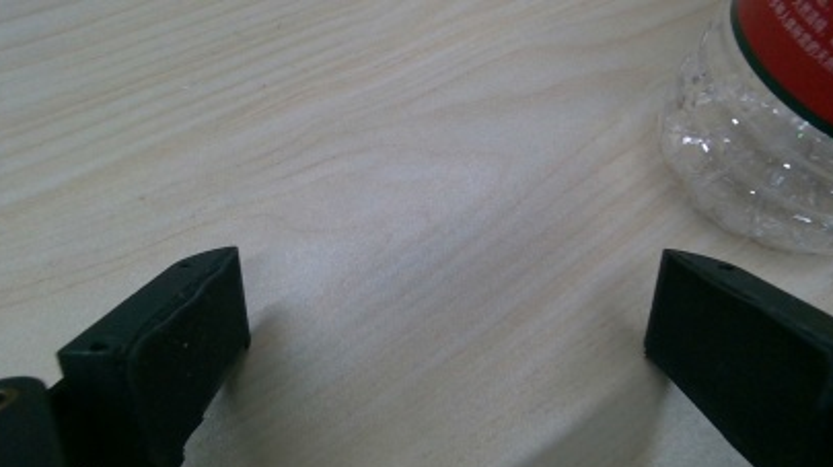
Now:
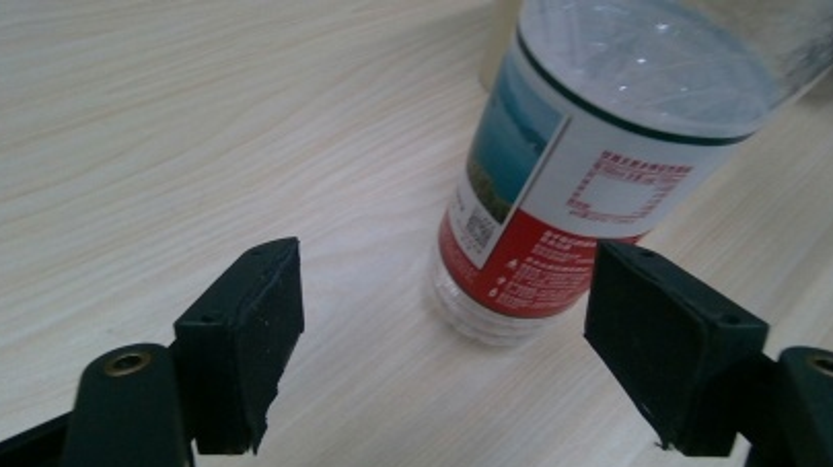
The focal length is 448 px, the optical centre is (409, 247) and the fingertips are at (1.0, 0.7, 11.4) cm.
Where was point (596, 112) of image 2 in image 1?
out of view
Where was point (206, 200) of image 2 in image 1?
[289, 22]
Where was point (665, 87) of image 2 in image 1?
out of view
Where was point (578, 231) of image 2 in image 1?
out of view
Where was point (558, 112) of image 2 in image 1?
out of view
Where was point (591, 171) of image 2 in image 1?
out of view
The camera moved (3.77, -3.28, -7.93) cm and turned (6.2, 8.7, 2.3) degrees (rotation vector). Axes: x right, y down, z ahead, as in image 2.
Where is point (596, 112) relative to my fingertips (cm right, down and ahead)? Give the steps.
In image 1: out of view, so can't triangulate
Depth by eye ≈ 10.2 cm
Right of the camera = (x − centre x) × depth ÷ focal length = (596 − 409) × 10.2 ÷ 448 = 4.3 cm
Down from the camera = (y − centre y) × depth ÷ focal length = (112 − 247) × 10.2 ÷ 448 = -3.1 cm
Offset = (right, down, depth) − fingertips = (4.3, -3.1, 10.2) − (1.0, 0.7, 11.4) = (3.3, -3.8, -1.2) cm
Would the fingertips close on that exact spot? no
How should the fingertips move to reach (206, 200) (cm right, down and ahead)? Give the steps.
In image 1: (289, 22)
Lens distortion: small
With the camera's turn undone = (289, 22) rotated by (-6.2, -8.7, -2.3) degrees = (212, 76)
Disparity in y = 76 − 200 = -124 px
Pixels from centre = 76 − 247 = -171 px
Depth = (focal length × move down − pixels from centre × move ahead) ÷ disparity = (448 × (-3.28) − (-171) × (-7.93)) ÷ (-124) = (-1469.44 − 1356.03) ÷ (-124) = -2825.47 ÷ (-124) = 22.8 cm
Right of the camera = (x − centre x) × depth ÷ focal length = (206 − 409) × 22.8 ÷ 448 = -10.3 cm
Down from the camera = (y − centre y) × depth ÷ focal length = (200 − 247) × 22.8 ÷ 448 = -2.4 cm
Offset = (right, down, depth) − fingertips = (-10.3, -2.4, 22.8) − (1.0, 0.7, 11.4) = (-11.3, -3.1, 11.4) cm
Would the fingertips close on that exact spot? no
